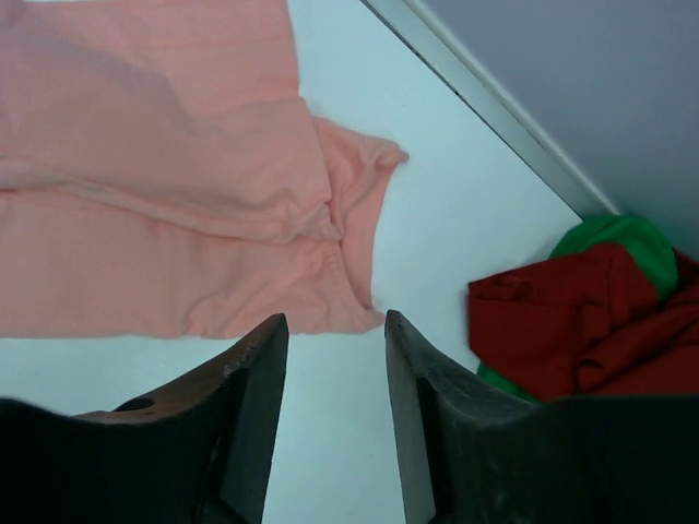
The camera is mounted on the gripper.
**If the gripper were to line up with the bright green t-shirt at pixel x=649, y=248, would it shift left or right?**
right

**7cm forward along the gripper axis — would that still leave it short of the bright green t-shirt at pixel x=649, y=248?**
yes

